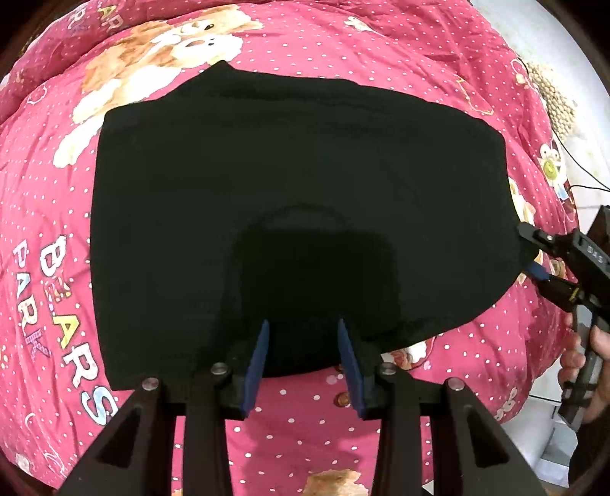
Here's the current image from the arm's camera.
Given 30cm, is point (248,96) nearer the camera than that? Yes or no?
yes
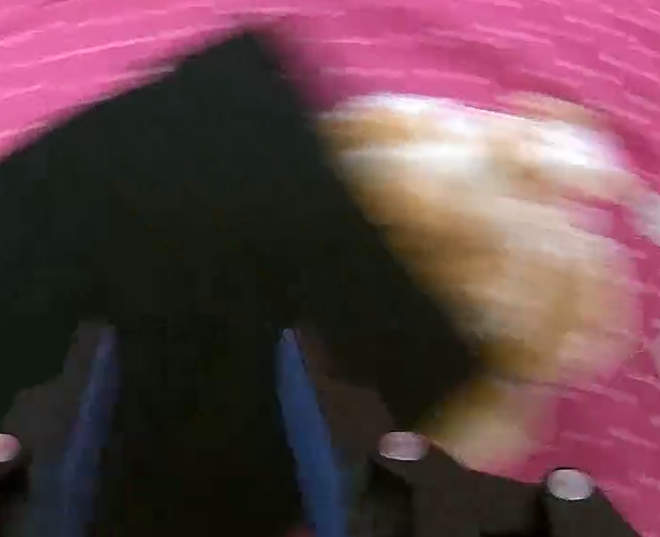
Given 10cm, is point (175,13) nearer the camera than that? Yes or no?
no
